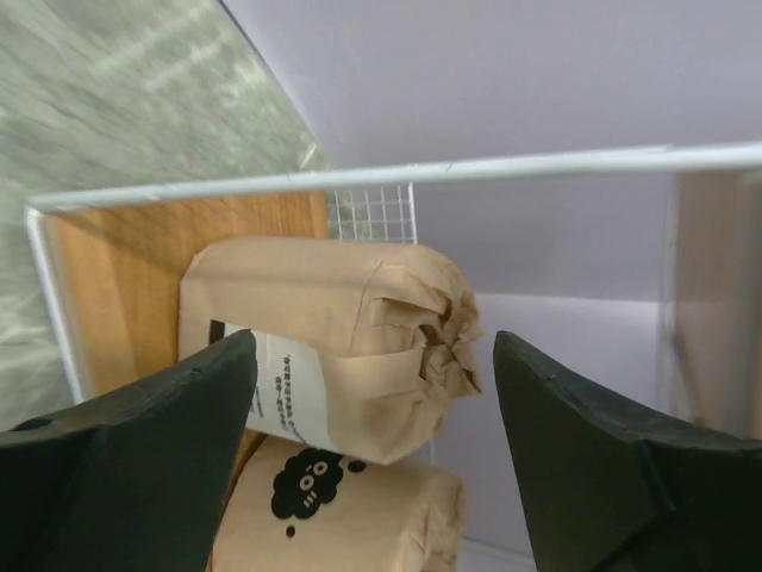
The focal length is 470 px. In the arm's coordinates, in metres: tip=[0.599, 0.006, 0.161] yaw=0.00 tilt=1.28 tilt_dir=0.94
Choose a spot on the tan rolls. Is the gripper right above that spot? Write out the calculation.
Tan rolls: at (335, 334)
Spot straight below the gripper: (120, 324)
Gap right in the image ≈ 0.024 m
Gap up in the image ≈ -0.001 m
Image right, in the arm's axes = (cos(yaw), sin(yaw)) = (cos(0.00), sin(0.00)) = (1.000, 0.000)
Image up, in the arm's axes = (-sin(yaw), cos(yaw)) = (0.000, 1.000)
Move = gap right × image right + gap up × image up = 0.024 × (1.000, 0.000) + (-0.001) × (0.000, 1.000) = (0.024, -0.001) m
Target = tip + move = (0.599, 0.006) + (0.024, -0.001) = (0.623, 0.005) m
Distance to move = √(0.024² + (-0.001)²) = 0.024 m
Lined up (within 0.02 m)? 0.024 ≥ 0.02, so no
